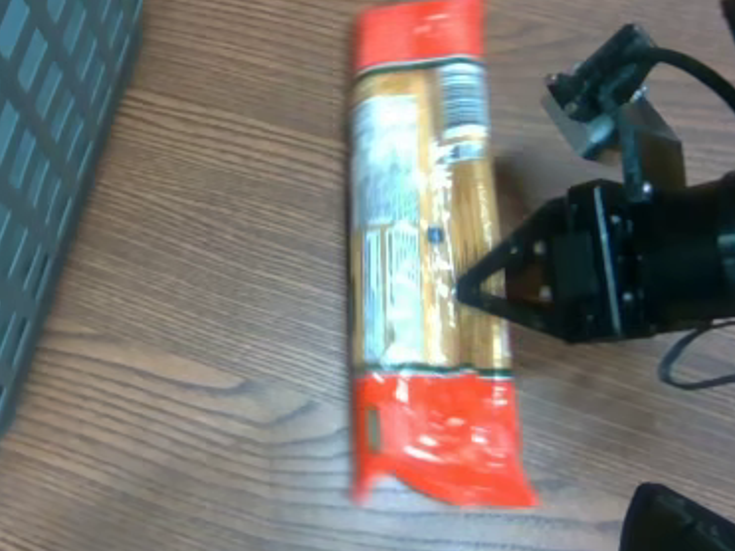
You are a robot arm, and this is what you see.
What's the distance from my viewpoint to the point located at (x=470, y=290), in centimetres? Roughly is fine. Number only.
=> 34
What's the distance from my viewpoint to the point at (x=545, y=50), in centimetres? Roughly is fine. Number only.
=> 44
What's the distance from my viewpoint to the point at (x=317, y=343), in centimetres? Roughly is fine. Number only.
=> 37
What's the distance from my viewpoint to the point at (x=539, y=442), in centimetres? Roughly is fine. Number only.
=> 36
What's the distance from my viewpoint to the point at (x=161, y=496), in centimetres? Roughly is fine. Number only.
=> 34
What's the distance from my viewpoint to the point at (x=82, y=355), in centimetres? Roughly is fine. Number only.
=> 36
